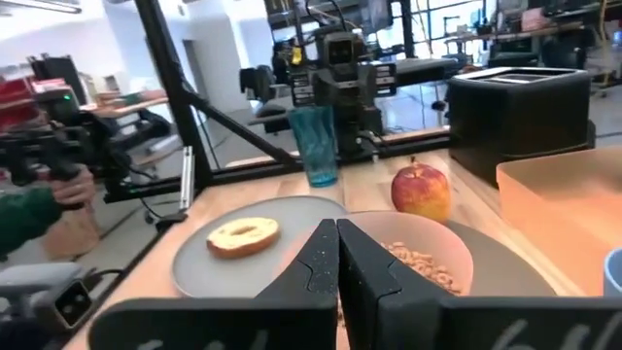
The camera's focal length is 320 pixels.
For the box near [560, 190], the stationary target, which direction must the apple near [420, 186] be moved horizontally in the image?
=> Right
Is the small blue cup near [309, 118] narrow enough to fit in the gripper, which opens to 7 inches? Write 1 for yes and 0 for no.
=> 1
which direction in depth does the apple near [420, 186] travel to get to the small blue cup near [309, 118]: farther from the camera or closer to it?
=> Farther
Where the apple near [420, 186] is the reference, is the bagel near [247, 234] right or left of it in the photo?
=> Left
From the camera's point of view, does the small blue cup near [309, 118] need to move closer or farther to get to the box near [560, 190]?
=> Closer
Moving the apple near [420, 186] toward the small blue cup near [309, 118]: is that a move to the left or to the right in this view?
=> Left
